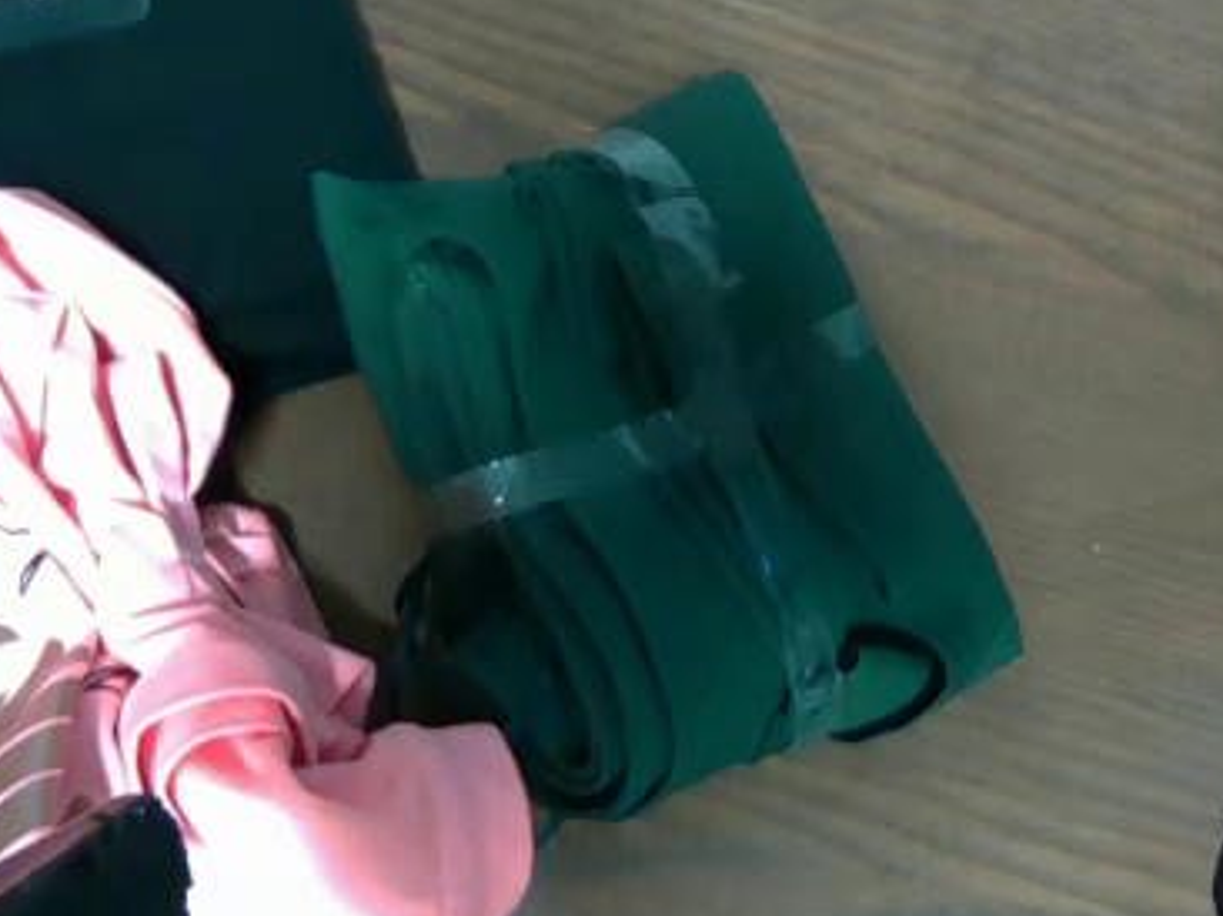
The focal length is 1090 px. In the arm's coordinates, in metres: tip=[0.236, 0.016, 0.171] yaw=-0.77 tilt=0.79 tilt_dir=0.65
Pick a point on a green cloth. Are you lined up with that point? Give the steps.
Green cloth: pixel (623, 613)
Spot straight below the gripper: (566, 833)
Error right in the picture ~ 0.009 m
Error up in the picture ~ 0.045 m
Picture right, in the arm's axes = (cos(yaw), sin(yaw)) = (cos(-0.77), sin(-0.77)) = (0.718, -0.696)
Picture up, in the arm's axes = (-sin(yaw), cos(yaw)) = (0.696, 0.718)
Move = error right * picture right + error up * picture up = 0.009 * (0.718, -0.696) + 0.045 * (0.696, 0.718) = (0.038, 0.026) m
New position = tip + move = (0.236, 0.016) + (0.038, 0.026) = (0.274, 0.042) m
Length of the move = sqrt(0.038**2 + 0.026**2) = 0.046 m
Lined up (within 0.02 m)? 0.046 >= 0.02, so no
